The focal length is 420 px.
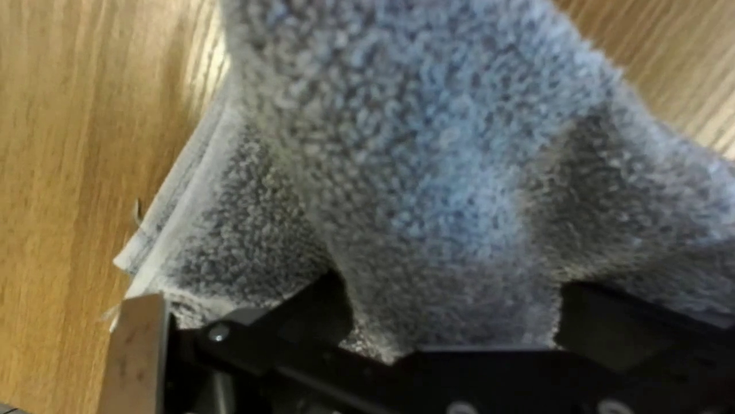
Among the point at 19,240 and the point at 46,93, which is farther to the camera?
the point at 19,240

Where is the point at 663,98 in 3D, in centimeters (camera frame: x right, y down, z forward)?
(7.8, -2.9, 11.2)

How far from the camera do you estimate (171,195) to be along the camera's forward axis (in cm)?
13.7

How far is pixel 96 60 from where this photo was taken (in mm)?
121

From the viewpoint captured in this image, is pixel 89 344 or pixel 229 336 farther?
pixel 89 344

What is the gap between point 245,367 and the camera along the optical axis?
0.090m

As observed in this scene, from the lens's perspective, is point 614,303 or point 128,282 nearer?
point 614,303

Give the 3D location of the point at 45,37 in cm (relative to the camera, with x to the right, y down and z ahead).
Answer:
(-9.1, -4.8, 11.9)

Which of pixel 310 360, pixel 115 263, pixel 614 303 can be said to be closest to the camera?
pixel 310 360

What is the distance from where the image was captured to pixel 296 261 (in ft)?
0.432

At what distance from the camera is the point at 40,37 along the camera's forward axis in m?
0.119

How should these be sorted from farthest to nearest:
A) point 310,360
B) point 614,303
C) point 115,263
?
1. point 115,263
2. point 614,303
3. point 310,360

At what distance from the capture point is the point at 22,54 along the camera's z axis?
0.401 feet

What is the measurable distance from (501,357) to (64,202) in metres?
0.147

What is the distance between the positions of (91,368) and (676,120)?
0.233 meters

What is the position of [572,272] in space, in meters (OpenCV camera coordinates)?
(0.062, 0.019, 0.128)

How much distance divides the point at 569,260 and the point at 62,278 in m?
0.180

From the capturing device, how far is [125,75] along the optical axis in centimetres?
12.3

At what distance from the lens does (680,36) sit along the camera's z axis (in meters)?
0.105

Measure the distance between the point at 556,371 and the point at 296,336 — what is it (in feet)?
0.192

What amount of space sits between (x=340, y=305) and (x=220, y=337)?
0.116 ft

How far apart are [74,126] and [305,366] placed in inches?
4.18

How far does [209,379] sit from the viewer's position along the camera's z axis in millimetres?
85
